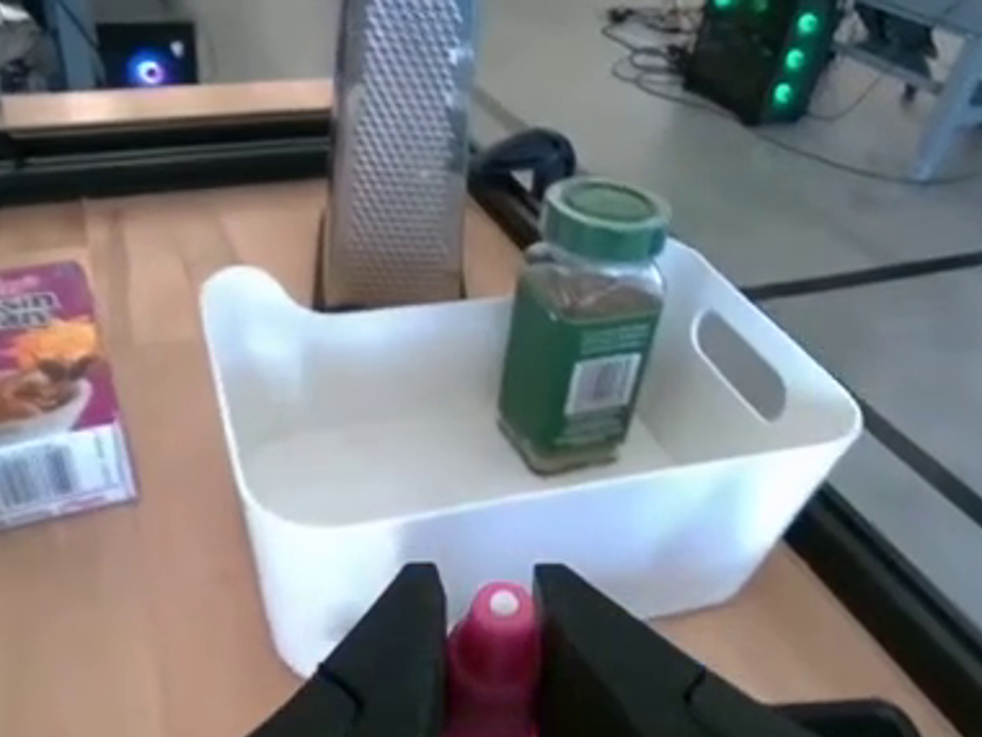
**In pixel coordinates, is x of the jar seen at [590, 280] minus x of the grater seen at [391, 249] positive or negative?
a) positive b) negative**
a

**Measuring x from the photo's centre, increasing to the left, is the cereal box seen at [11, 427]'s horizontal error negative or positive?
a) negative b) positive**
b

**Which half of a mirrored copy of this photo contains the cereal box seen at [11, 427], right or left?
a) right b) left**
a

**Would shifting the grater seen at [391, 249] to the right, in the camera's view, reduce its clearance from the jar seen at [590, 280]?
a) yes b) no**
a

